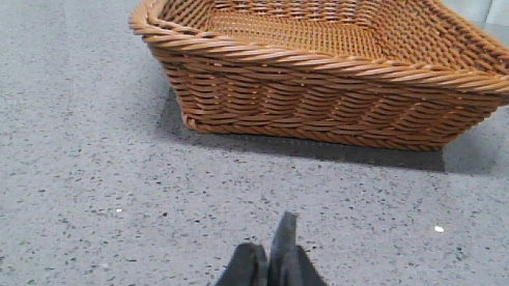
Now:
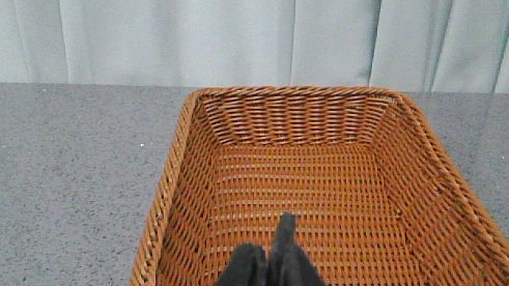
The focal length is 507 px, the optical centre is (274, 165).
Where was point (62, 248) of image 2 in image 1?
[47, 52]
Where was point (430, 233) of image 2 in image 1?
hidden
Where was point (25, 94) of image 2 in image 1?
out of view
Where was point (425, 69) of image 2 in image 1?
out of view
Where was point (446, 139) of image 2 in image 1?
hidden
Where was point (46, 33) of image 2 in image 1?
out of view
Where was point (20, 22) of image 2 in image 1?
out of view
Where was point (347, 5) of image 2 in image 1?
out of view
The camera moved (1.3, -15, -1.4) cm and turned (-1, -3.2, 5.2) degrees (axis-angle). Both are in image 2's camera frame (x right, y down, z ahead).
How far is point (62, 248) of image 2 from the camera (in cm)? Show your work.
Same point in image 1: (47, 52)
Lens distortion: small
With the camera's turn undone = (47, 52) rotated by (1, 3.2, -5.2) degrees = (70, 65)
Shift in y = 65 - 248 = -183 px
Pixels from centre = 65 - 165 = -100 px
Depth = (focal length * move down - pixels from centre * move ahead) / shift = (507 * (-15) - (-100) * (-1.4)) / (-183) = (-7605 - 140) / (-183) = -7745 / (-183) = 42.3 cm
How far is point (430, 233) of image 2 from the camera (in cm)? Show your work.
Same point in image 1: hidden, so can't triangulate
Depth by eye: about 40.8 cm
